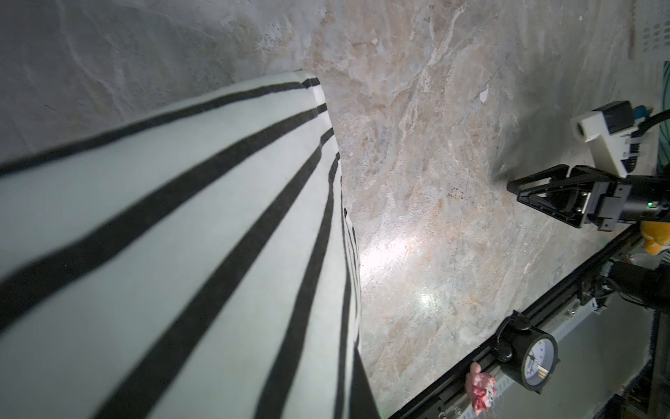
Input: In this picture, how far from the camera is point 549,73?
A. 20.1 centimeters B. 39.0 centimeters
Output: B
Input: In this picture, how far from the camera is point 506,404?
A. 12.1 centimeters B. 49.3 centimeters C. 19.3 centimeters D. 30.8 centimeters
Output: B
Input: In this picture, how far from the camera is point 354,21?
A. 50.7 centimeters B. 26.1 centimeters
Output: B
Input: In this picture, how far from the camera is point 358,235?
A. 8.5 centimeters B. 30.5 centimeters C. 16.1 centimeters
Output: B
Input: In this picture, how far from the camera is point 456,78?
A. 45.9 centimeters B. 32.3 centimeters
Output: B
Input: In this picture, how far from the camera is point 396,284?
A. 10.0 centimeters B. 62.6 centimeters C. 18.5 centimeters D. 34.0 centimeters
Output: D
